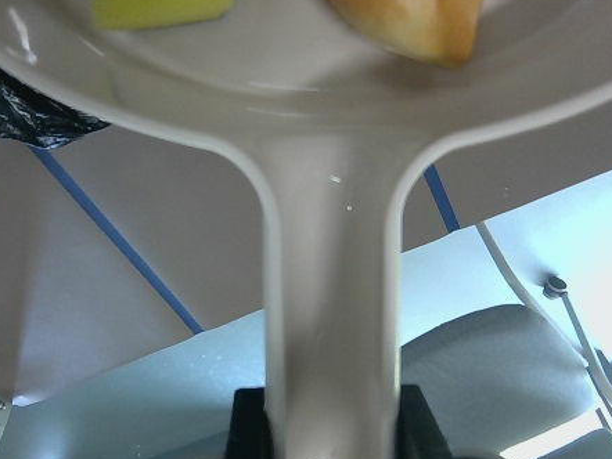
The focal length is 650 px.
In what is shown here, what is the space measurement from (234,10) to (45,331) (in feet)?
1.434

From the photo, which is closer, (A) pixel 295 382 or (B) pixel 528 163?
(A) pixel 295 382

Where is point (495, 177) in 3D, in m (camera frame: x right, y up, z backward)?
(0.139, 0.038, -0.486)

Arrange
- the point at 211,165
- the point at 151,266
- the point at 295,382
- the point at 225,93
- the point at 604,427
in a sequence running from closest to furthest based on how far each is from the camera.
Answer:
the point at 295,382
the point at 225,93
the point at 211,165
the point at 151,266
the point at 604,427

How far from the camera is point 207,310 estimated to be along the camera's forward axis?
1.778ft

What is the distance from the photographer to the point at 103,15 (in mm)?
181

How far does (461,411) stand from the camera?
4.236ft

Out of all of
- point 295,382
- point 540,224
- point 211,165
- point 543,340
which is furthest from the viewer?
point 540,224

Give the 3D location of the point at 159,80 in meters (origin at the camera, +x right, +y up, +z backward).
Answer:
(-0.041, 0.041, -0.182)

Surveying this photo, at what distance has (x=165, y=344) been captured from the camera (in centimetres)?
56.4

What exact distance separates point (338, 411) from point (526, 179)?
15.27 inches

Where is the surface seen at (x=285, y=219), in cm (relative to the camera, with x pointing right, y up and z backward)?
(-0.5, 0.2, -14.9)

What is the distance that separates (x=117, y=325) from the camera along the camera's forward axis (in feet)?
1.793

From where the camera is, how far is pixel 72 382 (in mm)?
587

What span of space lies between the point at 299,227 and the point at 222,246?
36.1cm

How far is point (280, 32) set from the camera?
7.46 inches

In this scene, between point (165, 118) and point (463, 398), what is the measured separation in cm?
121.7

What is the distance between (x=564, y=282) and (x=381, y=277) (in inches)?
64.08

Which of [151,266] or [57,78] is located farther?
[151,266]

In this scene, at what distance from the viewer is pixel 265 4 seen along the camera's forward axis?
0.188 m

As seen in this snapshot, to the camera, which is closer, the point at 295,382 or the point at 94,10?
the point at 295,382

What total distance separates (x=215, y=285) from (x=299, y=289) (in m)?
0.388

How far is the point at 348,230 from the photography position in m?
0.149
